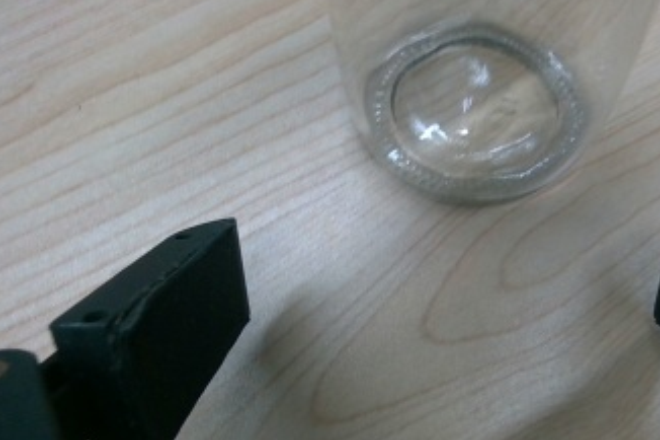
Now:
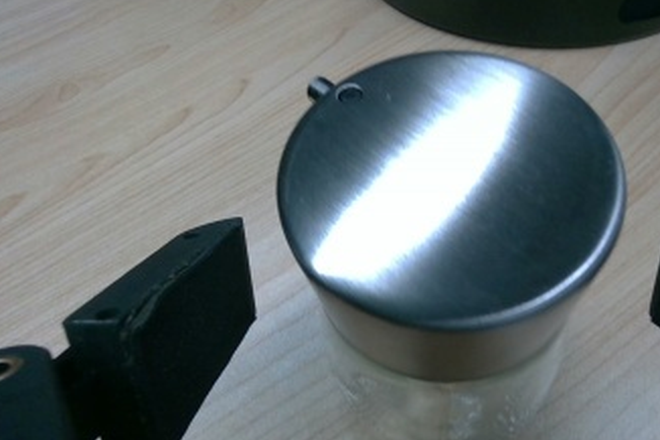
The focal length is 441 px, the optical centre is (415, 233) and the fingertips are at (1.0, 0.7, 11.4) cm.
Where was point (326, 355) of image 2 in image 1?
[340, 86]
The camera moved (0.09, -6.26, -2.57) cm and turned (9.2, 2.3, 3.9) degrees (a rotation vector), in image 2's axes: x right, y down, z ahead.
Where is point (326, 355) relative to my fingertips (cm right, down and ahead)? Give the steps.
Match in image 1: (340, 86)
Lens distortion: small
With the camera's turn undone = (340, 86) rotated by (-9.2, -2.3, -3.9) degrees = (318, 166)
Disparity in y = 166 - 355 = -189 px
Pixels from centre = 166 - 233 = -67 px
Depth = (focal length * move down - pixels from centre * move ahead) / disparity = (441 * (-6.26) - (-67) * (-2.57)) / (-189) = (-2760.66 - 172.19) / (-189) = -2932.85 / (-189) = 15.5 cm
Right of the camera = (x - centre x) * depth / focal length = (326 - 415) * 15.5 / 441 = -3.1 cm
Down from the camera = (y - centre y) * depth / focal length = (355 - 233) * 15.5 / 441 = 4.3 cm
From the fingertips = (right, down, depth) - fingertips = (-3.1, 4.3, 15.5) - (1.0, 0.7, 11.4) = (-4.1, 3.6, 4.1) cm
Between the fingers? no
